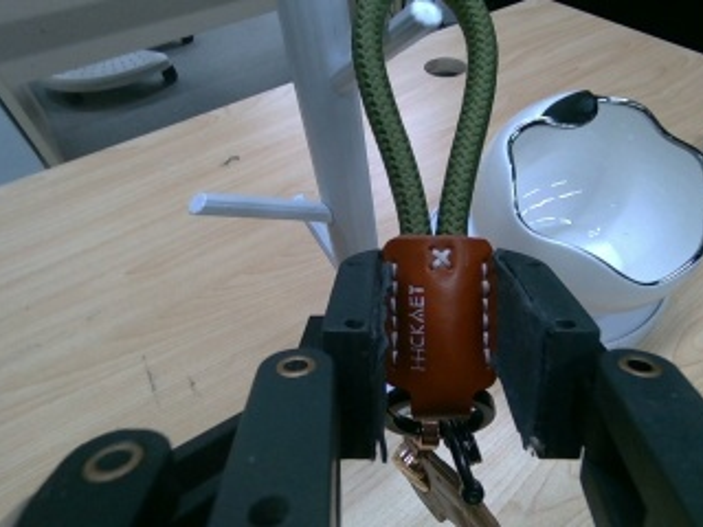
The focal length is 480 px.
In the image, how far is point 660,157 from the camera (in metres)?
0.266

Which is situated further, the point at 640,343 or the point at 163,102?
the point at 163,102

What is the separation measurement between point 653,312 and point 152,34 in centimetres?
141.6

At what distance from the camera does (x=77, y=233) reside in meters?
0.398

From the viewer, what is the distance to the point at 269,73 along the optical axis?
186.0cm

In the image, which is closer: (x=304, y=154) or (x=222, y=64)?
(x=304, y=154)

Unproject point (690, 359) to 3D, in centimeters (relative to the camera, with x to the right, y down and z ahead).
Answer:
(20.7, 5.8, 27.2)

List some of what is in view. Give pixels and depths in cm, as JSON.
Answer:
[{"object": "stand", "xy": [326, 121], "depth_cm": 15.3}, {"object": "keychain", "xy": [436, 319], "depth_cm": 9.4}]

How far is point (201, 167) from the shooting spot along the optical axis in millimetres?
446

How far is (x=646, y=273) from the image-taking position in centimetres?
24.1

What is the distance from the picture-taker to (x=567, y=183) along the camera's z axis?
0.297m

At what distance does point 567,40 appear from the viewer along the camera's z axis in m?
0.577

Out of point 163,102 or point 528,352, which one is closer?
point 528,352

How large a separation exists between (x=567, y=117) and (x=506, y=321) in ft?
0.660

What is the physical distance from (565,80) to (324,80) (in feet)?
1.531

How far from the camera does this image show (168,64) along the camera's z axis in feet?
5.762

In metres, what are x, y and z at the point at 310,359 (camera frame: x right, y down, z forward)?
(-0.006, 0.014, 0.072)
